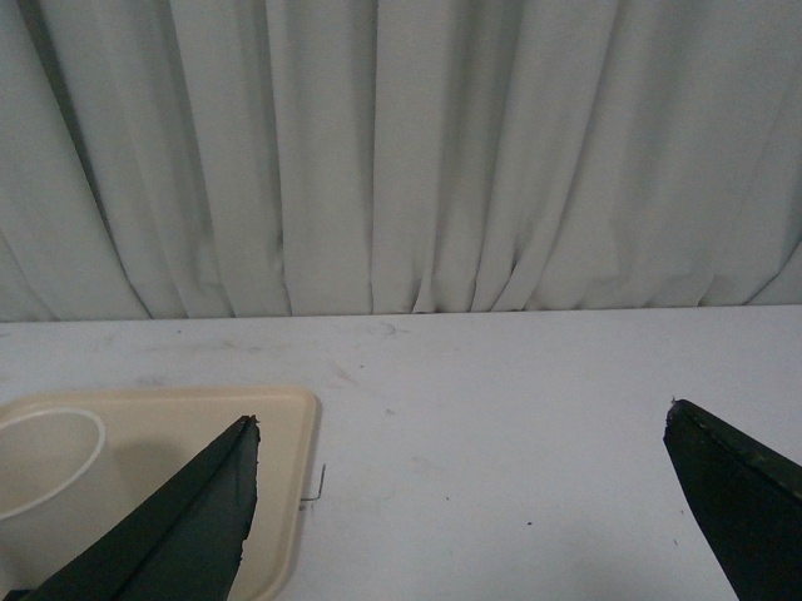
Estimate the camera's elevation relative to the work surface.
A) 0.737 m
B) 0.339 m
B
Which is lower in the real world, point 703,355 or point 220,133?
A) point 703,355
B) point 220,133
A
